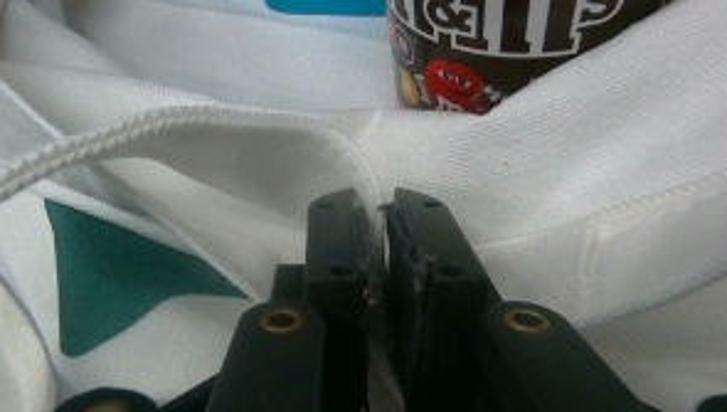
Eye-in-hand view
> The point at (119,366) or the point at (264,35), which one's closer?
point at (119,366)
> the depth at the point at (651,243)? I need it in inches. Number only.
3.7
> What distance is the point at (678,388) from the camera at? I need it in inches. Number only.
3.8
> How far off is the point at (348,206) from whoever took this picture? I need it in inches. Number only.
3.7
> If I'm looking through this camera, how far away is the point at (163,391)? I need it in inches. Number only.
3.9
